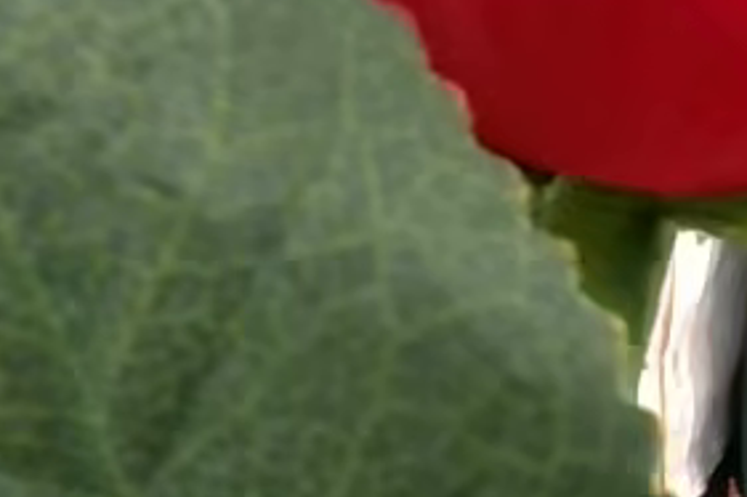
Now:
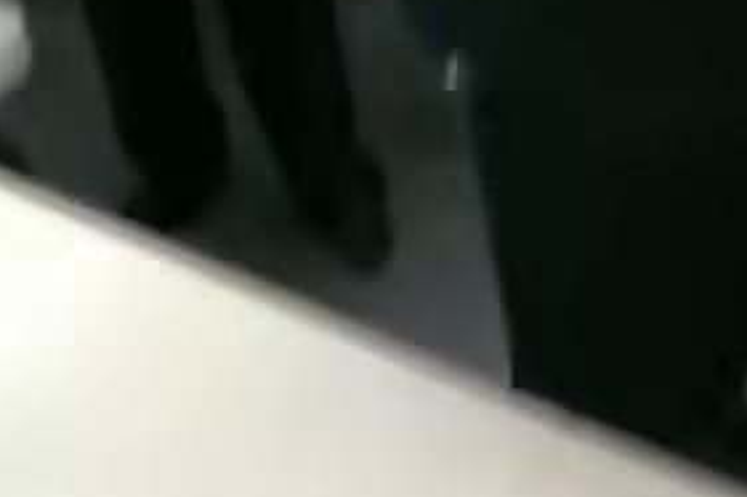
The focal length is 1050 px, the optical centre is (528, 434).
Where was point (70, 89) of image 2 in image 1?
out of view
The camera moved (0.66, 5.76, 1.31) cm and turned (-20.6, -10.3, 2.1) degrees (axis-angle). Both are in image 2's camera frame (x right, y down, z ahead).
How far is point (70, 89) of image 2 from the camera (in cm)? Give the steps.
Match in image 1: out of view, so can't triangulate
Depth ≈ 222.5 cm
